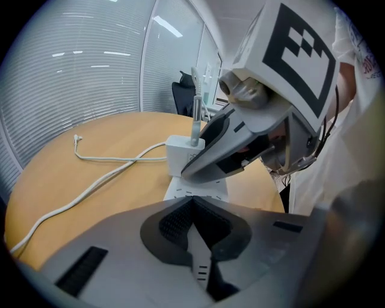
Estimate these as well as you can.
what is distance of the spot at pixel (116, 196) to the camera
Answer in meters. ~0.107 meters
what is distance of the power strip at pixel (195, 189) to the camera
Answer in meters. ~0.120 meters
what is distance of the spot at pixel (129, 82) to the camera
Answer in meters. ~0.546 meters
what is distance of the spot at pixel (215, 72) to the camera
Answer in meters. ~2.099 meters
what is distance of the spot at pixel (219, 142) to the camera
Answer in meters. ~0.105 meters
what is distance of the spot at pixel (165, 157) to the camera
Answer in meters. ~0.188 meters
